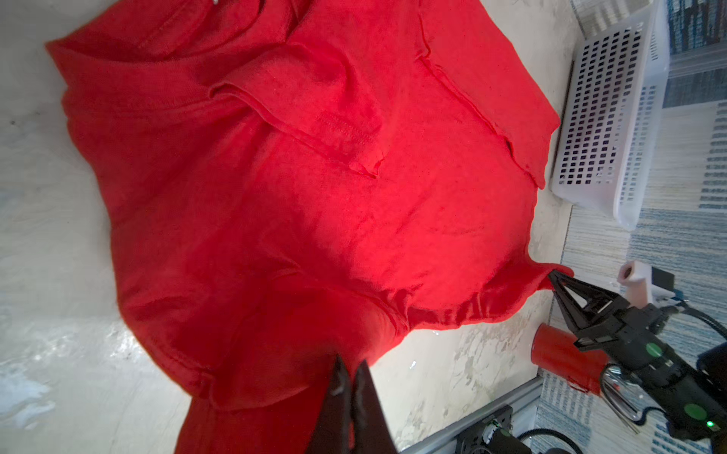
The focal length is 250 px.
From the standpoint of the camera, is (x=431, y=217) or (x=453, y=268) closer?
(x=431, y=217)

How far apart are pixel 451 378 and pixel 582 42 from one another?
622 mm

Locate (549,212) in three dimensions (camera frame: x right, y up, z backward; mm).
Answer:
(421, 15, -533)

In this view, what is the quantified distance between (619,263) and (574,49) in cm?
45.0

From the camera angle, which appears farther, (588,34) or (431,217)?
(588,34)

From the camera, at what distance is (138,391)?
15.6 cm

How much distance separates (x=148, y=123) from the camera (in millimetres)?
135

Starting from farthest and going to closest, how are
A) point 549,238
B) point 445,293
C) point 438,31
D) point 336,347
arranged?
point 549,238, point 445,293, point 438,31, point 336,347

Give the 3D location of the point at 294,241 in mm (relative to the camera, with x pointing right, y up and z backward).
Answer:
(-43, -16, -194)

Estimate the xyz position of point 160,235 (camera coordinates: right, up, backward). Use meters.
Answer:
(-0.105, -0.008, -0.141)

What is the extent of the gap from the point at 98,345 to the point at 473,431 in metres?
0.519

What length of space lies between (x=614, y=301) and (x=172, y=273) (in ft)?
1.706

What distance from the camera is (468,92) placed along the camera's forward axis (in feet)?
0.987

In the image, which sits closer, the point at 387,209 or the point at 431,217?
the point at 387,209

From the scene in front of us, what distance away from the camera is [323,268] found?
0.212 m

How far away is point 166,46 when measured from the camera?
0.445ft

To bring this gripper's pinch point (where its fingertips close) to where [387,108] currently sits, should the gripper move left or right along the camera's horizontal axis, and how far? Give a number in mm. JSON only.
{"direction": "right", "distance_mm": 31}

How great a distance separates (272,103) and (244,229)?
7.9 centimetres

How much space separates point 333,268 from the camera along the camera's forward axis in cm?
21.9

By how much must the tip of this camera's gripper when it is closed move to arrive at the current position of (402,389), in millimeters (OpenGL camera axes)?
(64, -143, -215)

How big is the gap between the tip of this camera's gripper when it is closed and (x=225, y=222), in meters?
0.116

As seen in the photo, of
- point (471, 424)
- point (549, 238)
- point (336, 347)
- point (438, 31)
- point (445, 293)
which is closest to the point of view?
point (336, 347)

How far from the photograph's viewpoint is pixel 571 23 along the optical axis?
1.564 ft

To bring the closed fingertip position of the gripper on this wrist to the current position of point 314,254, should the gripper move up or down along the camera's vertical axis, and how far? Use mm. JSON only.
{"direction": "up", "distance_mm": 25}

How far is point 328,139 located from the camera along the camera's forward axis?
7.56 inches

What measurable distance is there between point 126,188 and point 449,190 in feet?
0.983

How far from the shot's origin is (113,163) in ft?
0.434
